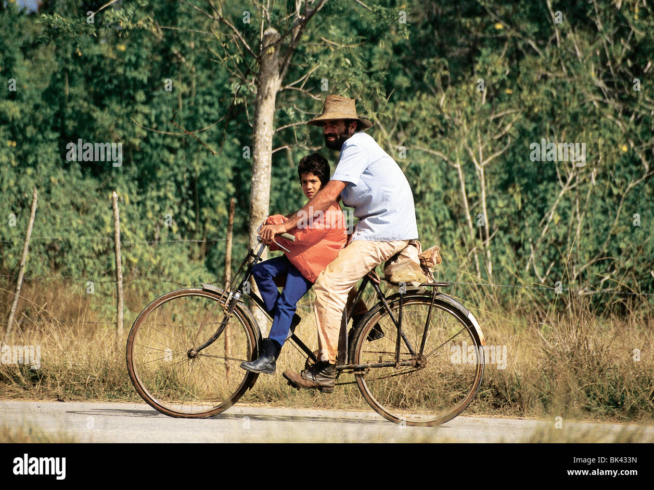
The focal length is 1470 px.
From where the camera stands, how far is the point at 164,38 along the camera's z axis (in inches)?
1021

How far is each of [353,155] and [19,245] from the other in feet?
40.5

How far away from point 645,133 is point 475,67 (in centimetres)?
436

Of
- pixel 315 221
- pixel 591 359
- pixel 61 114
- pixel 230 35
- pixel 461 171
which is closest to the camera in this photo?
pixel 315 221

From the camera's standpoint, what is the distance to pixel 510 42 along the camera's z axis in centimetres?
2646

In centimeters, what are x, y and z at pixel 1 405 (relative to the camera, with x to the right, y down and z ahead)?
(-246, 121, 1111)

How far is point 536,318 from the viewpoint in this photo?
15503mm

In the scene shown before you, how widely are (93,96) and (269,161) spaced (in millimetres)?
12389

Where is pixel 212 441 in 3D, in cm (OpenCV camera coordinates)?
(-69, 119, 889)

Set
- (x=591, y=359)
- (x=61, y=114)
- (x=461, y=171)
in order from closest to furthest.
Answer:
(x=591, y=359) < (x=461, y=171) < (x=61, y=114)

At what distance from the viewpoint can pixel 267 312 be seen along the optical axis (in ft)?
33.3

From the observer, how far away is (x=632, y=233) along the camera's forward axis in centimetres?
1982

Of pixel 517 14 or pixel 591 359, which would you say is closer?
pixel 591 359

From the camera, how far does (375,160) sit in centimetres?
975

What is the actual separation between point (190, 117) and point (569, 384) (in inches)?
631

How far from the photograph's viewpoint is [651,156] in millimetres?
20631

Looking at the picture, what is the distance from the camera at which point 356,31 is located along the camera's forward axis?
22.5 m

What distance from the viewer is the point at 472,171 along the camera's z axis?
76.0 feet

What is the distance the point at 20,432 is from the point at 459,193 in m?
14.5

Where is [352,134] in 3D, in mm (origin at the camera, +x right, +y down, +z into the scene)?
(172, -746, 9961)

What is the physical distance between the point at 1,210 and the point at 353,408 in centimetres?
1236

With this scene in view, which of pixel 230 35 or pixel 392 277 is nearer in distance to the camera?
pixel 392 277
